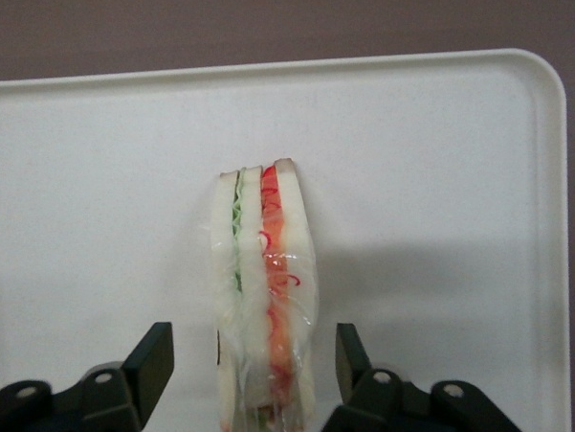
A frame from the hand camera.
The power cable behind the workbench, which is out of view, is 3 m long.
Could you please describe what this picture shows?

A wrapped sandwich with white bread and red and green fillings lies on a pale tray, with two black gripper fingers at the bottom edge of the view.

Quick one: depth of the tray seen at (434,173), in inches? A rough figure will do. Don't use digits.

Nine inches

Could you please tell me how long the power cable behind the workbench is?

The power cable behind the workbench is 3 m long.

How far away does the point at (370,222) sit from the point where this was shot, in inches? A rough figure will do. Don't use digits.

Nine inches

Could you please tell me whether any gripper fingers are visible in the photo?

Yes, gripper fingers are visible in the photo.

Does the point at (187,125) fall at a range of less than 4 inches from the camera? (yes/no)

No

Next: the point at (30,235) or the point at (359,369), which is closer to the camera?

The point at (359,369)

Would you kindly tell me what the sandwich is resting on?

The sandwich is resting on a pale tray.

